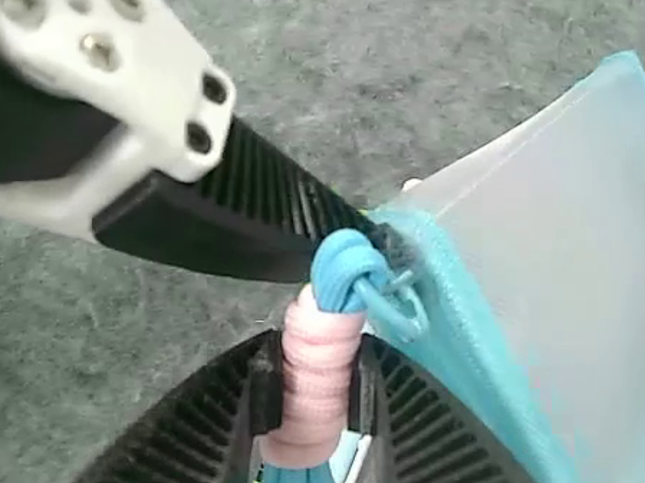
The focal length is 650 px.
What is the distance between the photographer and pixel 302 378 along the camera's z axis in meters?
0.13

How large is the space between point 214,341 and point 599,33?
10.61 inches

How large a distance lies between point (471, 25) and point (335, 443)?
0.893 ft

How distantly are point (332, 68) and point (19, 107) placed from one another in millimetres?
247

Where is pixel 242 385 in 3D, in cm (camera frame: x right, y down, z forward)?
(-1.4, 2.6, 11.5)

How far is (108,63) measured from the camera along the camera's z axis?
92 millimetres

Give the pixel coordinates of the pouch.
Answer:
[591, 286]

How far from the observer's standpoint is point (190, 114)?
10.4 cm

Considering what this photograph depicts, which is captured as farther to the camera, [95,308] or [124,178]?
[95,308]

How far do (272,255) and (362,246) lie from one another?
0.02m

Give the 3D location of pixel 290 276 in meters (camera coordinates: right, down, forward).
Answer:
(-0.007, 0.008, 0.144)

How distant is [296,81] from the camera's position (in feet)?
1.04

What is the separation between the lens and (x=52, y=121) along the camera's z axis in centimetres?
9.3

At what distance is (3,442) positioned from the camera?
0.827ft

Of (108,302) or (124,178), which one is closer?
(124,178)

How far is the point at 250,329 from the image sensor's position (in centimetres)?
27.3

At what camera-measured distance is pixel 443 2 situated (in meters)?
0.34
